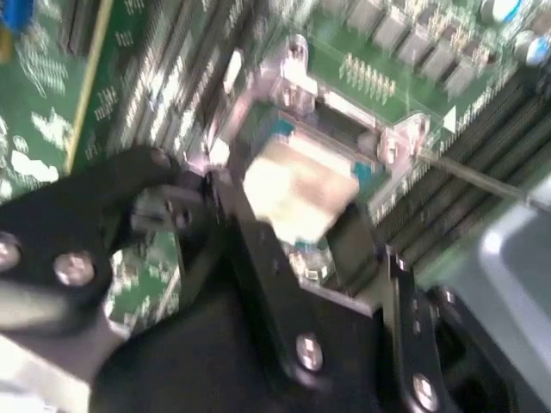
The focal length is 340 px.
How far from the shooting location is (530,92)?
0.123 metres

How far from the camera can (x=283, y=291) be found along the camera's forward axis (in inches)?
2.83

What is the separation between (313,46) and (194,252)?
81 mm

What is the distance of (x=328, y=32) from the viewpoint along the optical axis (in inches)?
4.59

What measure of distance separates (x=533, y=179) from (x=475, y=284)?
0.053 meters

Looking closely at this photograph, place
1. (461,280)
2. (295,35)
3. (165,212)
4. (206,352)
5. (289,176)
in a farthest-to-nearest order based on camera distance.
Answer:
(461,280) → (289,176) → (295,35) → (165,212) → (206,352)

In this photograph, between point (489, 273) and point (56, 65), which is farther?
point (489, 273)

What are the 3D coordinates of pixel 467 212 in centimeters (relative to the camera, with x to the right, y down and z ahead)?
(8.9, 0.3, 15.5)

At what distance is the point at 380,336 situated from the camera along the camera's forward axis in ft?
0.275

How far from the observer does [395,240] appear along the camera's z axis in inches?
6.52

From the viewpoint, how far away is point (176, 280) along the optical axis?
0.620 ft

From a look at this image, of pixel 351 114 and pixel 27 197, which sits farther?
pixel 351 114

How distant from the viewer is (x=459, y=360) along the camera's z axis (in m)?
0.088

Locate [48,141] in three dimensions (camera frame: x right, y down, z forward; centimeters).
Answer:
(-9.6, -2.7, 14.3)

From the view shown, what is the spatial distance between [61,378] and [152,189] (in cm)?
5.3

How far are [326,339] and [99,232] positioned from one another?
0.051 meters

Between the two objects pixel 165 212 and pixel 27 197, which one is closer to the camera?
pixel 27 197

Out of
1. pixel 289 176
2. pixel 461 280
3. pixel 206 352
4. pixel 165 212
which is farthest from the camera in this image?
pixel 461 280

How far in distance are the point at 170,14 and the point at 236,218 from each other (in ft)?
0.250

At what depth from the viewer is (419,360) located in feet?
0.244

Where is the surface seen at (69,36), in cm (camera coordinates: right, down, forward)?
(-6.7, -5.5, 11.1)

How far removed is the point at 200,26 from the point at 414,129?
8.9cm

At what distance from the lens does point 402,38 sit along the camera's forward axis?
11.2 centimetres
